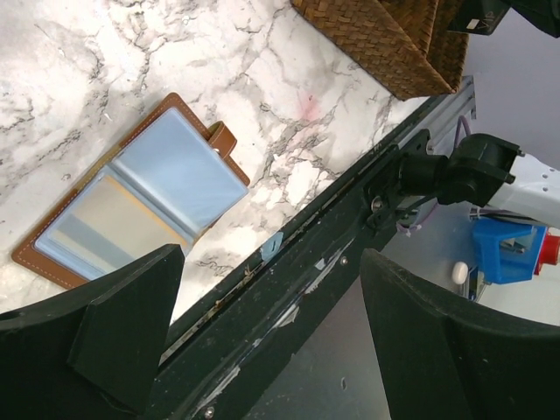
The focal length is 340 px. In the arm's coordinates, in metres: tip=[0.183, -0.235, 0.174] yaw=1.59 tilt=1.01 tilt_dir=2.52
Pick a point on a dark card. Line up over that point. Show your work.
Dark card: pixel (479, 17)
Where the gripper would land: (137, 221)
Gap right in the image ≈ 0.314 m
Gap up in the image ≈ 0.196 m
Image right, in the arm's axes = (cos(yaw), sin(yaw)) = (cos(1.59), sin(1.59)) = (-0.019, 1.000)
Image up, in the arm's axes = (-sin(yaw), cos(yaw)) = (-1.000, -0.019)
Move = gap right × image right + gap up × image up = 0.314 × (-0.019, 1.000) + 0.196 × (-1.000, -0.019) = (-0.202, 0.310) m
Goal = tip + move = (0.183, -0.235) + (-0.202, 0.310) = (-0.019, 0.075) m
Length of the move = √((-0.202)² + 0.310²) = 0.370 m
Already lined up (within 0.02 m)? 0.370 ≥ 0.02, so no
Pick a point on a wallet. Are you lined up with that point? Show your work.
Wallet: pixel (156, 192)
Where the gripper would land: (137, 221)
Gap right in the image ≈ 0.015 m
Gap up in the image ≈ 0.021 m
Image right, in the arm's axes = (cos(yaw), sin(yaw)) = (cos(1.59), sin(1.59)) = (-0.019, 1.000)
Image up, in the arm's axes = (-sin(yaw), cos(yaw)) = (-1.000, -0.019)
Move = gap right × image right + gap up × image up = 0.015 × (-0.019, 1.000) + 0.021 × (-1.000, -0.019) = (-0.021, 0.015) m
Goal = tip + move = (0.183, -0.235) + (-0.021, 0.015) = (0.162, -0.220) m
Length of the move = √((-0.021)² + 0.015²) = 0.026 m
Lined up (within 0.02 m)? 0.026 ≥ 0.02, so no
